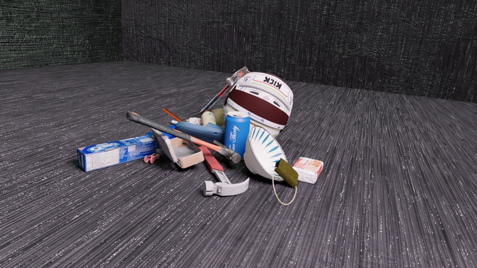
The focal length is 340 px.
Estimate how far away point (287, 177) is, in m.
0.87
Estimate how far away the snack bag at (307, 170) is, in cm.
101.1
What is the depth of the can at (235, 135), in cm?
109.0
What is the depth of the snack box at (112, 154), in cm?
100.9
